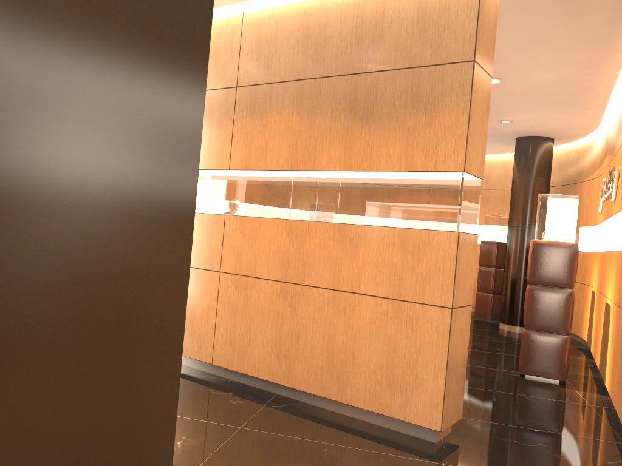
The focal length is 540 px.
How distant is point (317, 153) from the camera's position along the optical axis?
14.0 ft

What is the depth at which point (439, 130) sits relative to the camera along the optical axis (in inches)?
146

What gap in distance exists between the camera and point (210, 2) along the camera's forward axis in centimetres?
80

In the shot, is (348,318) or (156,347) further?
(348,318)

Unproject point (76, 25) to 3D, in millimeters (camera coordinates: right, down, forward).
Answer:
(-275, -244, 633)

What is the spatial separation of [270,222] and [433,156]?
4.90 ft

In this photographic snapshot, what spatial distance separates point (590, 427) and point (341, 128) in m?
3.10

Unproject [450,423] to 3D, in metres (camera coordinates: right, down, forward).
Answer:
(0.96, 1.32, 3.72)

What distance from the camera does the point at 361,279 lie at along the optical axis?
4.00 meters

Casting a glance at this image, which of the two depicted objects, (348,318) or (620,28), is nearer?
(348,318)

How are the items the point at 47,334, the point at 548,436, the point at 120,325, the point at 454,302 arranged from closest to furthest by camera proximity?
the point at 47,334 → the point at 120,325 → the point at 454,302 → the point at 548,436

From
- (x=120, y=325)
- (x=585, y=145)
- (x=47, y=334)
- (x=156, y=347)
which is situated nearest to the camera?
(x=47, y=334)

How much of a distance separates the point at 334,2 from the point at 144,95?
3.94 metres

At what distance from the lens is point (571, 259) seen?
18.6ft

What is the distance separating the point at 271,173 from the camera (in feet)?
14.9

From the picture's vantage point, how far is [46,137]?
0.61 metres

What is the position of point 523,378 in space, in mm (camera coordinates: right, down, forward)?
(2276, 1562, 5760)

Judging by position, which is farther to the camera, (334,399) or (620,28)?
(620,28)

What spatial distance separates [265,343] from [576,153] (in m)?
7.23

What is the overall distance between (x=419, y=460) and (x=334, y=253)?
157cm

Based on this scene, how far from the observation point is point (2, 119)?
1.88 ft

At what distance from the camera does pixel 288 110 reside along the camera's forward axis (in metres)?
4.47

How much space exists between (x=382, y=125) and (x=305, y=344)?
1.79 meters
